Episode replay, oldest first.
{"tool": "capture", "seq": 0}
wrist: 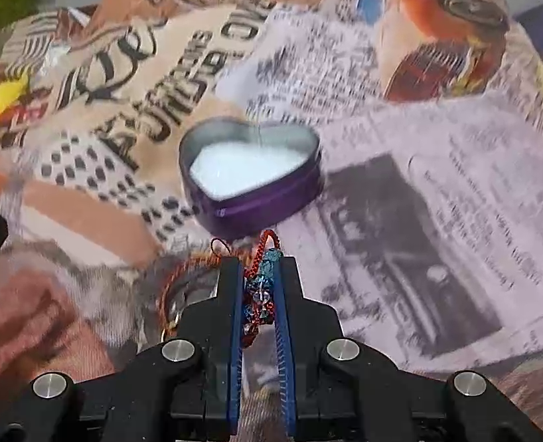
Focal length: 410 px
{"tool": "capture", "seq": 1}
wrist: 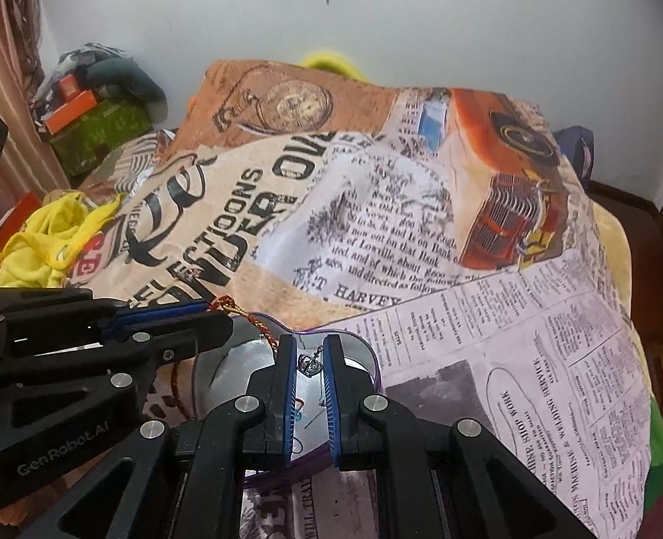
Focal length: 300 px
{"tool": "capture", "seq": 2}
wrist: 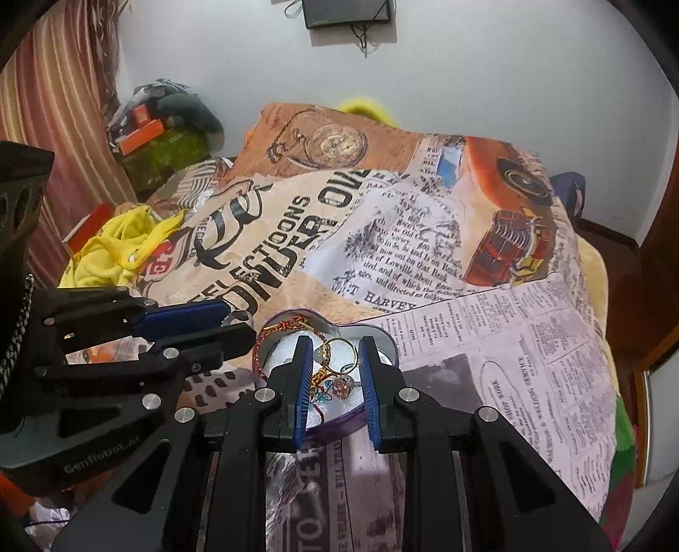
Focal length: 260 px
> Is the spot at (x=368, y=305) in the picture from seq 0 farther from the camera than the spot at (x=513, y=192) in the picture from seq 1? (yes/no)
no
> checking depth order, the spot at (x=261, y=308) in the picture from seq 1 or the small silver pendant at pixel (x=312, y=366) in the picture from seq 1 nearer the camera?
small silver pendant at pixel (x=312, y=366) in the picture from seq 1
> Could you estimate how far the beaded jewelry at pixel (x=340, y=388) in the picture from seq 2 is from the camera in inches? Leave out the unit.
6.1
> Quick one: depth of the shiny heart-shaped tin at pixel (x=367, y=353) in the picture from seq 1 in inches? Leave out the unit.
5.9
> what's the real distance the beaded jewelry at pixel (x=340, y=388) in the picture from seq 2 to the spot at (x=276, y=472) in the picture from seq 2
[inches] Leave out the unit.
2.8
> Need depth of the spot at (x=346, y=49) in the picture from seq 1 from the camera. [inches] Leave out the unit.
40.0
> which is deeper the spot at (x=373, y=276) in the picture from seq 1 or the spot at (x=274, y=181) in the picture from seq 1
spot at (x=274, y=181) in the picture from seq 1
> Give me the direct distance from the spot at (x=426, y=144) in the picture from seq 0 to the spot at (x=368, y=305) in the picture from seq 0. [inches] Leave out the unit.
6.3
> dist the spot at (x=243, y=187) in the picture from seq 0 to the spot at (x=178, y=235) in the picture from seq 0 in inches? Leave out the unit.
2.0
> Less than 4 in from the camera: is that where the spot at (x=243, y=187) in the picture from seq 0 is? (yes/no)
no
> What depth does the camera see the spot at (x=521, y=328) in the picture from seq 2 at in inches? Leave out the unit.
7.1
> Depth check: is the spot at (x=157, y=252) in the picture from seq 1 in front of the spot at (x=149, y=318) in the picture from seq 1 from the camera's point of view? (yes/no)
no
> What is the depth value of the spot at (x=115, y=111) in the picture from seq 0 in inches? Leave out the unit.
13.4
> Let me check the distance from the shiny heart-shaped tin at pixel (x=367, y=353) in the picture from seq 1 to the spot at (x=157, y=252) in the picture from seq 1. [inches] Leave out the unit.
7.8
